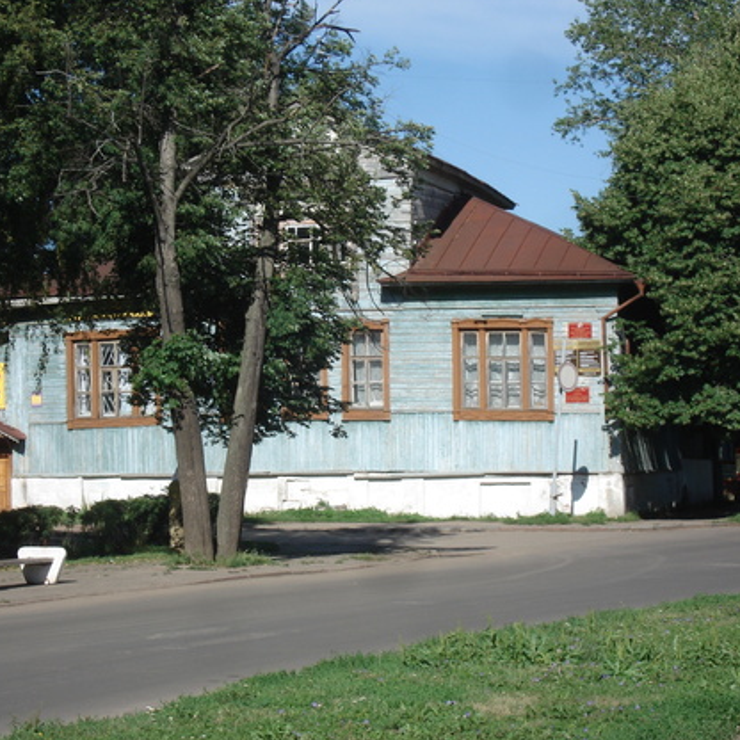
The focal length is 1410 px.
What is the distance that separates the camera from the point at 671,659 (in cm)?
1084

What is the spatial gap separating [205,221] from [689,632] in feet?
45.6

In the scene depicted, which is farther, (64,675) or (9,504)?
(9,504)

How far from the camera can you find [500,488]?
37.6m

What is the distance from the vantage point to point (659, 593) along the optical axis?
1777 cm

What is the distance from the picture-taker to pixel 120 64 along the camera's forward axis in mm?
22085

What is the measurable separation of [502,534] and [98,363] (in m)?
14.3

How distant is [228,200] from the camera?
24.2m

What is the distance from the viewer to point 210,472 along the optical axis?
38833 millimetres

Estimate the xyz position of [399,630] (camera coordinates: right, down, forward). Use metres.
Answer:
(0.30, 2.66, 14.47)

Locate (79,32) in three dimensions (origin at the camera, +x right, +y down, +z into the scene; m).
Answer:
(-4.62, -5.35, 22.27)

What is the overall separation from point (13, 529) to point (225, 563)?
662 centimetres

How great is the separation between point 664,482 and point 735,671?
31.3 metres

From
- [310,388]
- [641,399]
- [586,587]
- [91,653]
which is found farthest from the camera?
[641,399]

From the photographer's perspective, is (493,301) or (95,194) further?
(493,301)

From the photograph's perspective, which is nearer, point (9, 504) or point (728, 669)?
point (728, 669)

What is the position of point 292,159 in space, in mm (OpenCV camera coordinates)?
(-1259, -3430, 22922)

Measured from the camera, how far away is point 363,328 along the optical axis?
2835 cm

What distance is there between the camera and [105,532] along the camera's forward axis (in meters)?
27.7

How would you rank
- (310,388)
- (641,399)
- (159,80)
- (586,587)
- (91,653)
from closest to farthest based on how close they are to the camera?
1. (91,653)
2. (586,587)
3. (159,80)
4. (310,388)
5. (641,399)

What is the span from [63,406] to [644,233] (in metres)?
17.4

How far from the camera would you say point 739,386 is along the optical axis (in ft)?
115

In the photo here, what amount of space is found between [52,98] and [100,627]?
413 inches
